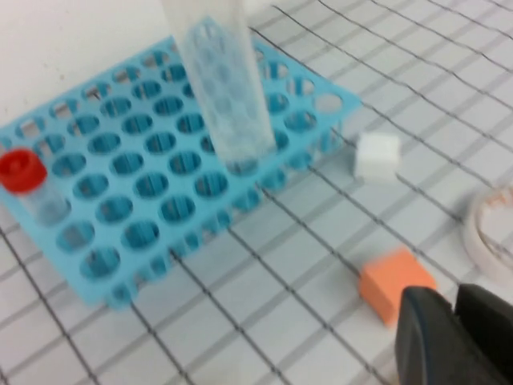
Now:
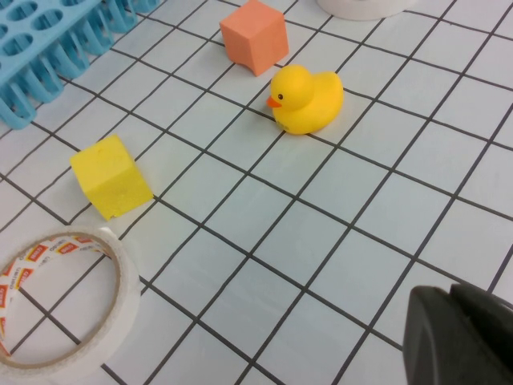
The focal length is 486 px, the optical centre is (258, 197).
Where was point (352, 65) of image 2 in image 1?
hidden
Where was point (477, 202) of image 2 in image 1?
out of view
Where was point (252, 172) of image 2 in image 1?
out of view
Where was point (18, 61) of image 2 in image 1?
[140, 262]
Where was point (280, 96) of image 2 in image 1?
out of view
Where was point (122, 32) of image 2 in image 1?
[242, 210]
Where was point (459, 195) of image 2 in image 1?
out of view
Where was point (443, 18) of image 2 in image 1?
out of view
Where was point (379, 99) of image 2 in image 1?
out of view
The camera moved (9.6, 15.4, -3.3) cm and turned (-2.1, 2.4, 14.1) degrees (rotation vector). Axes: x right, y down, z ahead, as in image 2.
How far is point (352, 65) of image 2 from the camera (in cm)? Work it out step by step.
In image 1: hidden, so can't triangulate
Estimated depth: about 37.3 cm
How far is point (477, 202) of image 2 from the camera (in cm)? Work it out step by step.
In image 1: out of view, so can't triangulate
Estimated depth: about 28.3 cm
